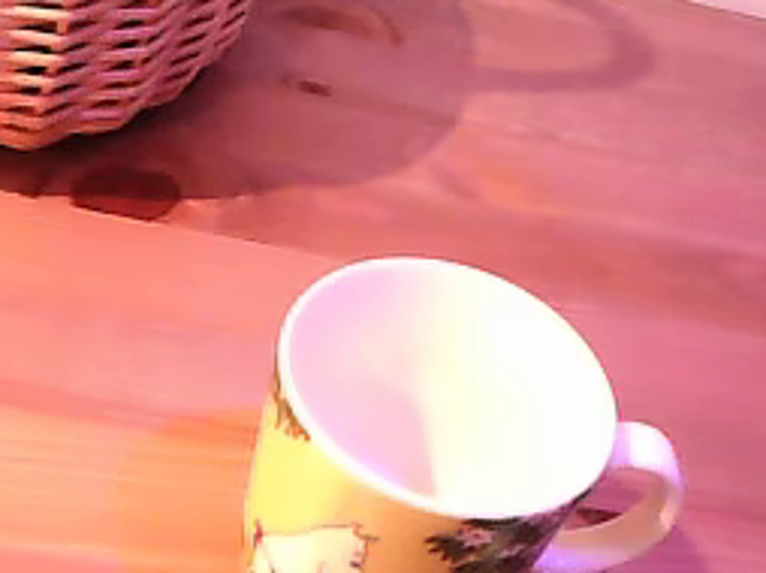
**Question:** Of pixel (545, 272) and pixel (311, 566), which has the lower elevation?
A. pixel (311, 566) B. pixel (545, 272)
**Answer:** B

